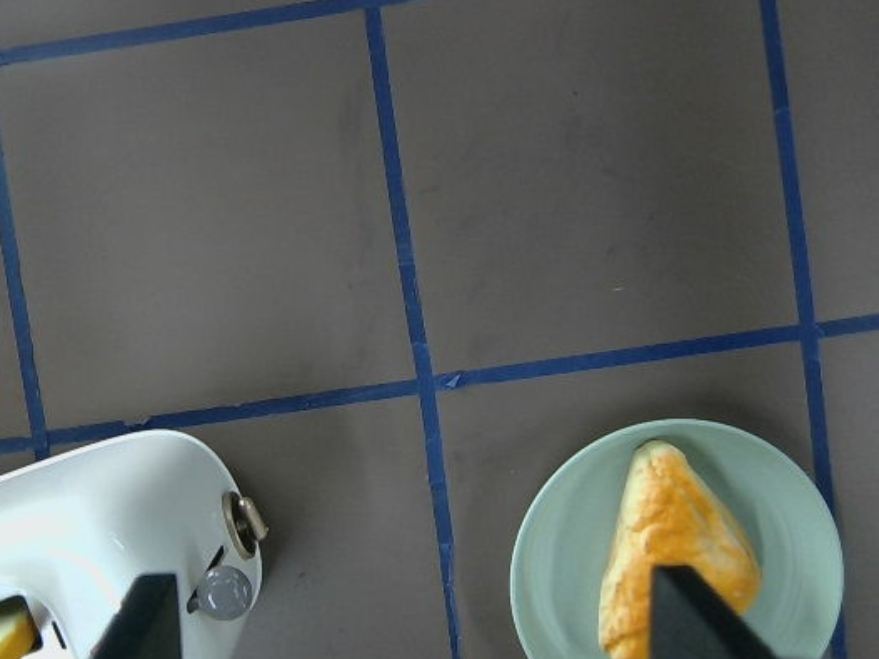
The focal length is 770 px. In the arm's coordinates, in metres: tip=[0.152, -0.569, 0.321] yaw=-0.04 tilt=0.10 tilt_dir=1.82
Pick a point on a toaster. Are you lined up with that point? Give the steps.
Toaster: pixel (30, 539)
Spot straight below the gripper: (388, 397)
Gap right in the image ≈ -0.155 m
Gap up in the image ≈ -0.040 m
Image right, in the arm's axes = (cos(yaw), sin(yaw)) = (cos(-0.04), sin(-0.04)) = (0.999, -0.040)
Image up, in the arm's axes = (-sin(yaw), cos(yaw)) = (0.040, 0.999)
Move = gap right × image right + gap up × image up = -0.155 × (0.999, -0.040) + (-0.040) × (0.040, 0.999) = (-0.156, -0.034) m
Target = tip + move = (0.152, -0.569) + (-0.156, -0.034) = (-0.004, -0.603) m
Distance to move = √((-0.156)² + (-0.034)²) = 0.160 m
Lined up (within 0.02 m)? 0.160 ≥ 0.02, so no
